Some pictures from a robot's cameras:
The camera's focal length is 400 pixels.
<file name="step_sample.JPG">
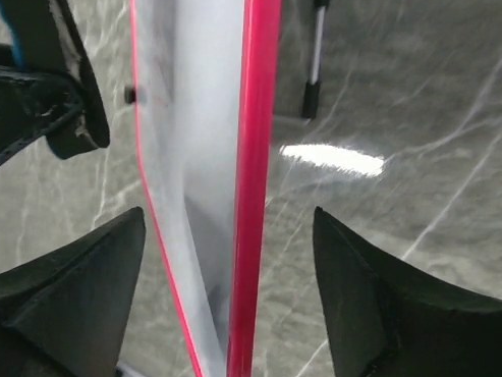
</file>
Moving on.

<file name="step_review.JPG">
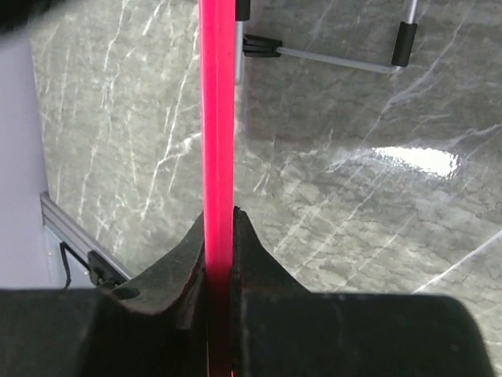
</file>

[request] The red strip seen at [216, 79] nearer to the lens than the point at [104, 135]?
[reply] yes
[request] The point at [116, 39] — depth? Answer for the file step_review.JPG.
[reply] From where the picture was taken, the point at [116, 39] is about 46.5cm away.
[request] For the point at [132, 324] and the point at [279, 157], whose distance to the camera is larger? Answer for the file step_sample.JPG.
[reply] Of the point at [132, 324] and the point at [279, 157], the one with the larger depth is the point at [132, 324].
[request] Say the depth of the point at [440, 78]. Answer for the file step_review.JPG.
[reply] The scene depth at the point at [440, 78] is 25.0cm.
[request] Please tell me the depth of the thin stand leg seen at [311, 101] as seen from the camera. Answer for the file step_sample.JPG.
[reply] Along the camera's viewing axis, the thin stand leg seen at [311, 101] is 28.6cm out.
